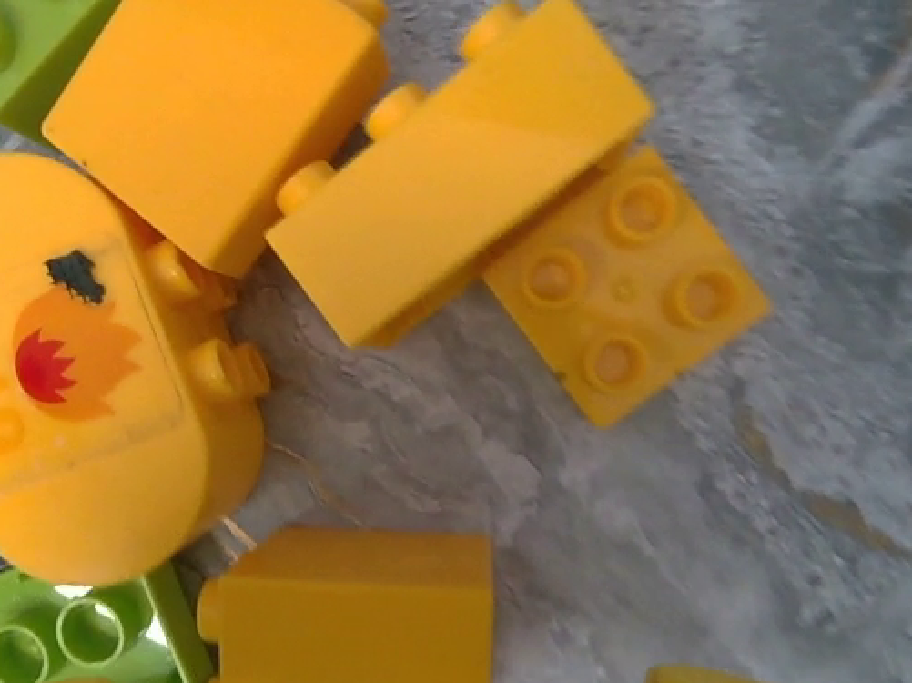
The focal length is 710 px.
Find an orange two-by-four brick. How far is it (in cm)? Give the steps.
Location: (88, 387)
Opposite edges: (1, 156), (165, 557)
Span in the image = sqrt((165 - 1)^2 + (557 - 156)^2) = 433 px
Real span: about 6.0 cm
Depth = focal length * real span / span in the image = 710 * 6.0 / 433 = 9.8 cm
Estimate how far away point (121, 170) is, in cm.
9.7
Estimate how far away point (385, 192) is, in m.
0.091
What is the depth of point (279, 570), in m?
0.104
